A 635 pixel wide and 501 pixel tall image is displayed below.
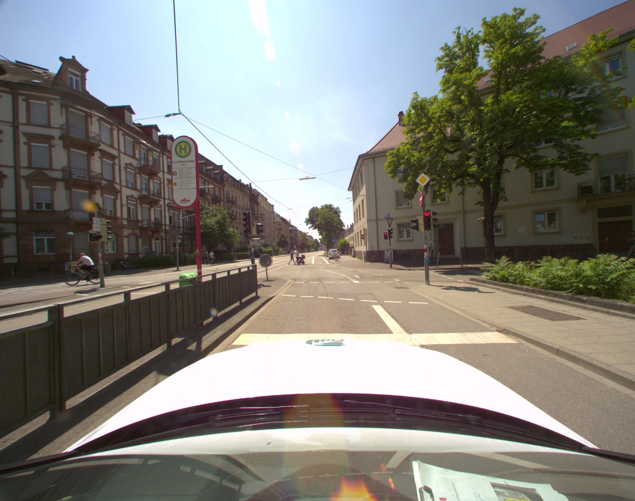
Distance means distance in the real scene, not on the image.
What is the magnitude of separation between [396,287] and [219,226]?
33960 mm

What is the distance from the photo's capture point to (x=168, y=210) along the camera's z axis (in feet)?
108

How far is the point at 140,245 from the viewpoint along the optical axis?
1109 inches

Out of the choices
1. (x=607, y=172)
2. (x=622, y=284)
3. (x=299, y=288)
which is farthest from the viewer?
(x=607, y=172)

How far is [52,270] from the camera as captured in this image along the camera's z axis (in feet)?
66.8

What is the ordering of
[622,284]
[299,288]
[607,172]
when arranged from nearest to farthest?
[622,284], [299,288], [607,172]

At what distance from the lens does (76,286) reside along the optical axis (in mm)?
12699

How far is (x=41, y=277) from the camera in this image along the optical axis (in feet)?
62.3

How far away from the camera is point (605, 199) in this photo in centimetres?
1493

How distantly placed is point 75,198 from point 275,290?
24897 millimetres

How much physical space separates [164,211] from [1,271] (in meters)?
15.4

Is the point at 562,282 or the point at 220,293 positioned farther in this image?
the point at 562,282

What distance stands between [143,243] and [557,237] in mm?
40077

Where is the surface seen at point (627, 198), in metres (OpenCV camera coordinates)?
(18.48, -3.01, 14.38)

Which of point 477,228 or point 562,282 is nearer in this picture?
point 562,282

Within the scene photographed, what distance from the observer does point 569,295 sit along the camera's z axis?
567 centimetres

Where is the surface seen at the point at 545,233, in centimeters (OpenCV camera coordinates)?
(1587, -106, 1684)

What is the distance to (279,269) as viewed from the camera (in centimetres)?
1861

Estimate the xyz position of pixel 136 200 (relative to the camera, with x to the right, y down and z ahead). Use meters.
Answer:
(-21.63, -5.55, 27.69)

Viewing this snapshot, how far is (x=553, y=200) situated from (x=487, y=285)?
45.7ft

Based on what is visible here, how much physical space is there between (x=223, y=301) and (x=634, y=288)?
8.79 metres

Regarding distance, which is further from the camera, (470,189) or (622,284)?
(470,189)

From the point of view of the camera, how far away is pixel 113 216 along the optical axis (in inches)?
966
